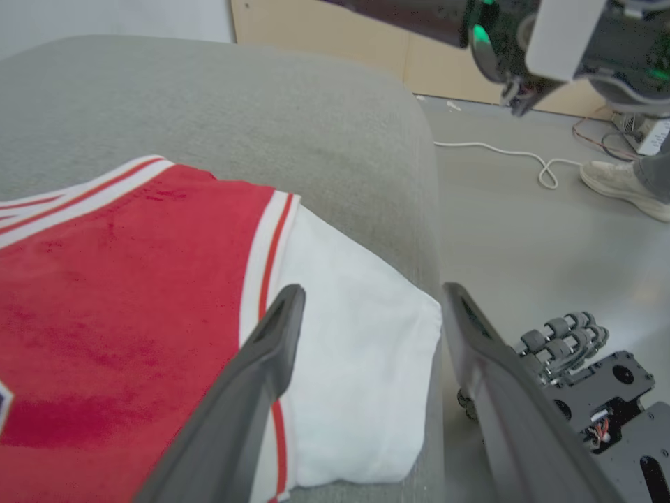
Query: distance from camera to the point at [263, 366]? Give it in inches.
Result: roughly 3.1in
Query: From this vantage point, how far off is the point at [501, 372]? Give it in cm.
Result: roughly 6.7cm
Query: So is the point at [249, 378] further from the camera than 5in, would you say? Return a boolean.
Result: false
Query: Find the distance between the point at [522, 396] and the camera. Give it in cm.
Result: roughly 6.1cm
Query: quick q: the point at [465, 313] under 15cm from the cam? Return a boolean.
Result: true
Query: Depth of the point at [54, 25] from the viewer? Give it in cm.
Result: roughly 59.2cm
